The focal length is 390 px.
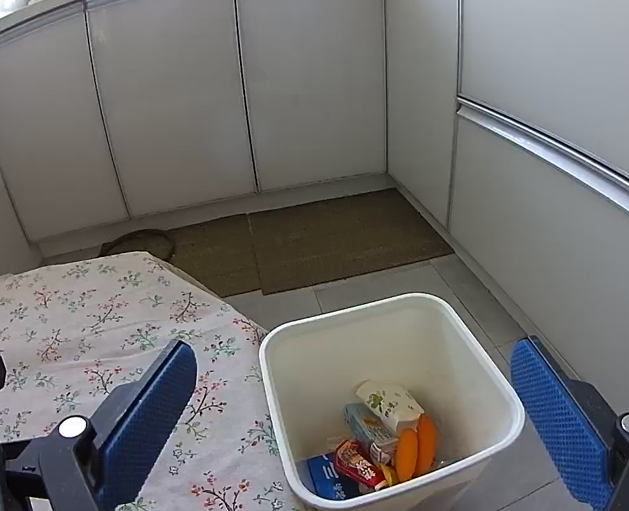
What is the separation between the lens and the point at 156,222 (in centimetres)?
113.7

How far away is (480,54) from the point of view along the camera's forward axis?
1.904 feet

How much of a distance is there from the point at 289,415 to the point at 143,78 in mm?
879

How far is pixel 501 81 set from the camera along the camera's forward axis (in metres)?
0.549

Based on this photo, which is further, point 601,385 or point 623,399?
point 601,385

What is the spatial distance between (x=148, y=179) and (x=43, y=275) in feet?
1.830

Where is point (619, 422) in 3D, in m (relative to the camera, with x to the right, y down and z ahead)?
(0.061, 0.036, 0.057)

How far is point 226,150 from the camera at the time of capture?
1049 mm

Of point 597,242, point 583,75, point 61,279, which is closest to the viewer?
point 583,75

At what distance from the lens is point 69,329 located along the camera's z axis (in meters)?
0.448

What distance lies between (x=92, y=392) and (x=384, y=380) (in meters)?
0.371

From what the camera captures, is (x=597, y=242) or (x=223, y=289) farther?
(x=223, y=289)

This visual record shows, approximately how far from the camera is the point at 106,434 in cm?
6.8

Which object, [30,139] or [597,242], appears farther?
[30,139]

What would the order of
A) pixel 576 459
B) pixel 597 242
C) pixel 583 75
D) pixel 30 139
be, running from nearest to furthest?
pixel 576 459
pixel 583 75
pixel 597 242
pixel 30 139

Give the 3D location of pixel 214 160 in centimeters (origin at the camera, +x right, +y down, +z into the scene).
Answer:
(-28.5, -26.4, 105.7)

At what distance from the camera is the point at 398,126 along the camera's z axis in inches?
40.47

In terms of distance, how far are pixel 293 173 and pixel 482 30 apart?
2.280 ft

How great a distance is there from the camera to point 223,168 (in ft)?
3.537

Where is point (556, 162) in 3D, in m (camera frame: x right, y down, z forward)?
(0.343, -0.131, 0.474)

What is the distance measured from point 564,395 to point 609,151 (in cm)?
45.5

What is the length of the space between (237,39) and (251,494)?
97.1 cm

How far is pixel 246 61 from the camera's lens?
0.922 metres
